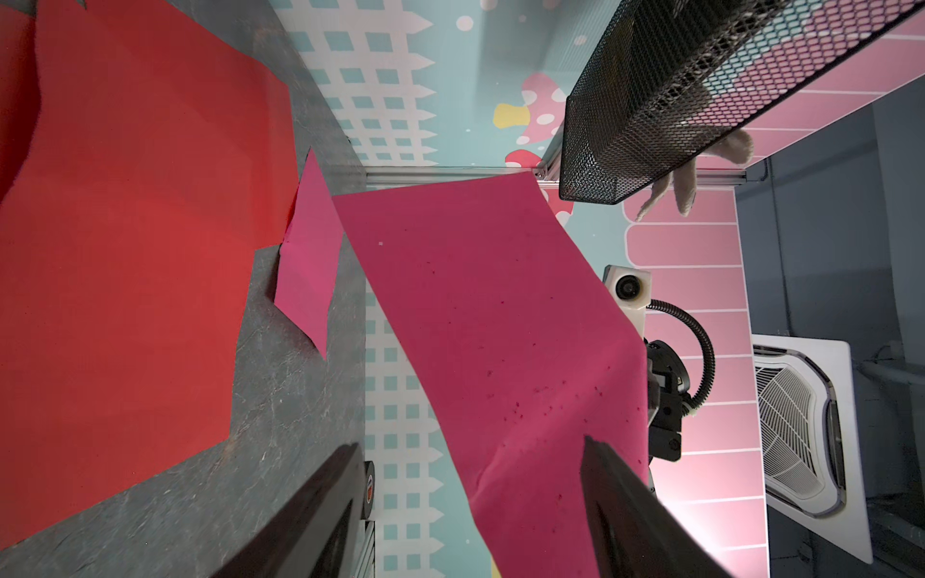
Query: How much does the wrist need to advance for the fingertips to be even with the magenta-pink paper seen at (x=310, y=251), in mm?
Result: 299 millimeters
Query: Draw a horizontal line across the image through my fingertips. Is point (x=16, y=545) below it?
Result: Yes
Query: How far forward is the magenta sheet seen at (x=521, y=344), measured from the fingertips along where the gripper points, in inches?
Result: 3 inches
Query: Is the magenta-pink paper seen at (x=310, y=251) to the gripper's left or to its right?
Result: Left
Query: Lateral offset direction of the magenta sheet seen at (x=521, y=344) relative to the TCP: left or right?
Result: Right
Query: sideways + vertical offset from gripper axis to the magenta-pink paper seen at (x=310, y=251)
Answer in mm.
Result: Left by 188 millimeters and down by 58 millimeters
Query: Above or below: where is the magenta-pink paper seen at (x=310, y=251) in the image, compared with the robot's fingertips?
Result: Above
